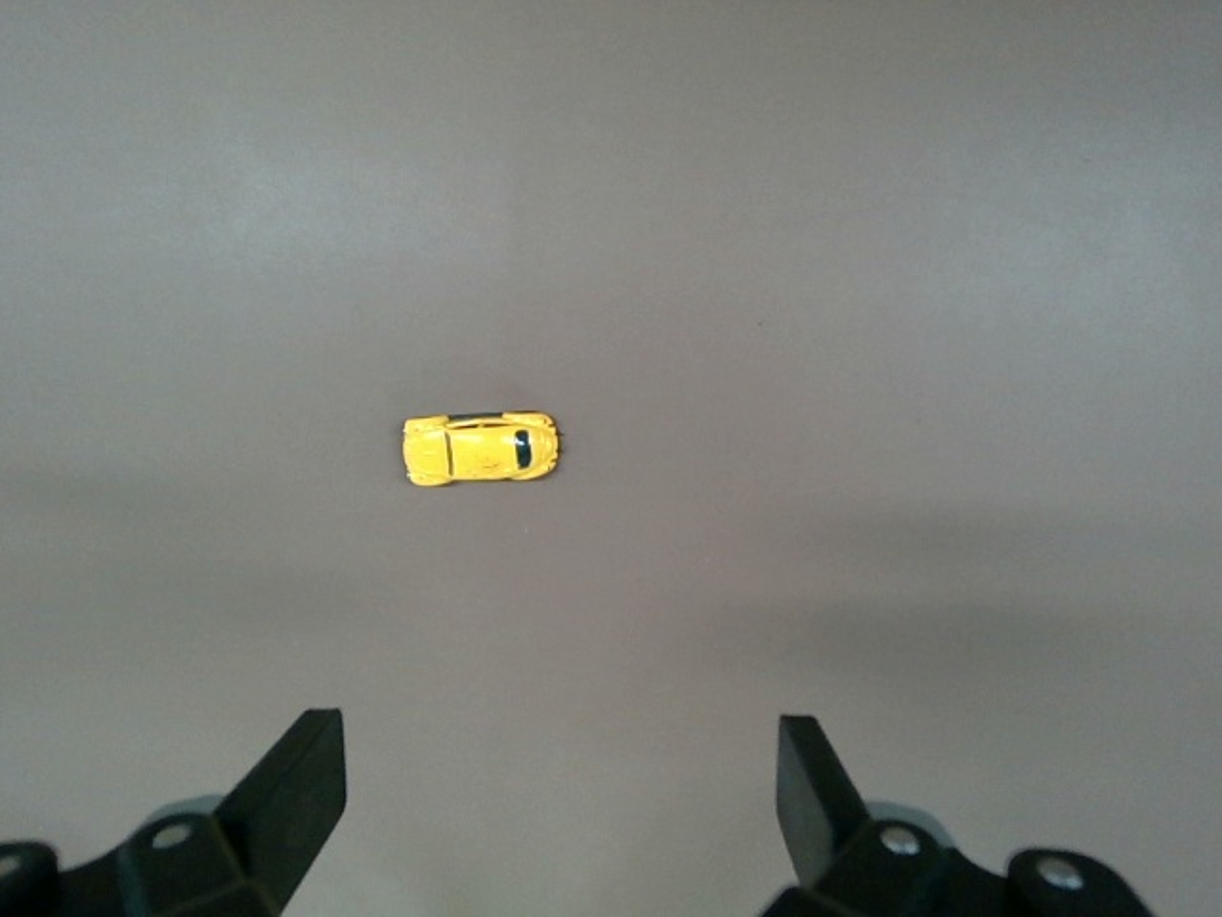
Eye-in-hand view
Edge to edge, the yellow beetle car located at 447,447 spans 4.4 cm.
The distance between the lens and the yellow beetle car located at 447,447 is 49.2 cm.
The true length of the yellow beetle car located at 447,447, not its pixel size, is 10.5 cm.
